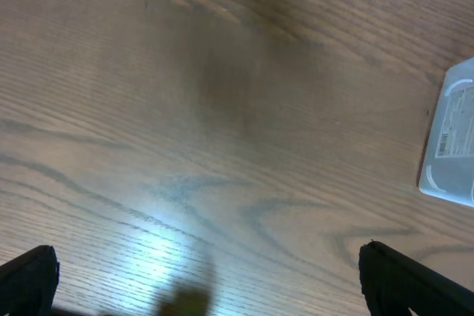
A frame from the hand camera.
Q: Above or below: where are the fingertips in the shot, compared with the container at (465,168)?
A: below
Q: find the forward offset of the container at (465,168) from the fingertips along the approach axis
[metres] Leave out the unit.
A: 0.179
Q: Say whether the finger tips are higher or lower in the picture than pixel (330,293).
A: higher
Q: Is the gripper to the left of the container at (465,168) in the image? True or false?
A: true
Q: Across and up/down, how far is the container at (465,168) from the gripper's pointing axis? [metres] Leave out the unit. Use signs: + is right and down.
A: 0.240, 0.068
